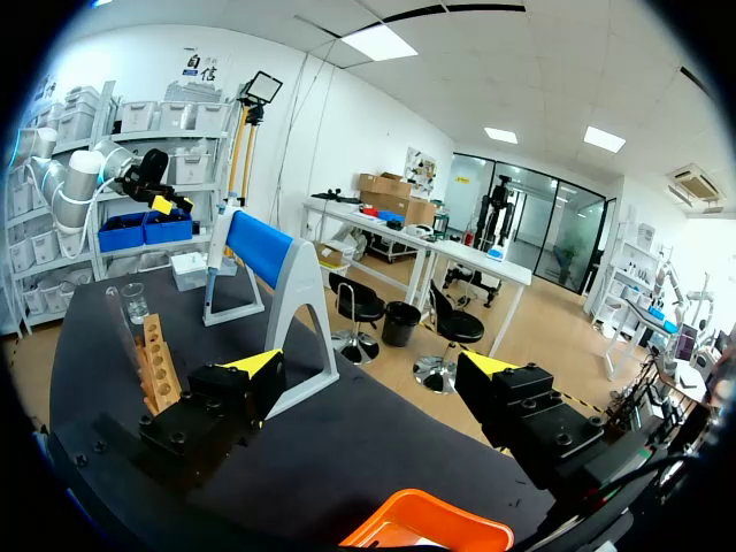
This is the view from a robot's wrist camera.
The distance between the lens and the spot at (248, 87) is 1.16 metres.
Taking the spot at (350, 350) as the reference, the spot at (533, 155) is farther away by 2.41 metres.
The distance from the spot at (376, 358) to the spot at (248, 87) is 2.12 metres.
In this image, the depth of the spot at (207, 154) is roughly 1.33 metres.
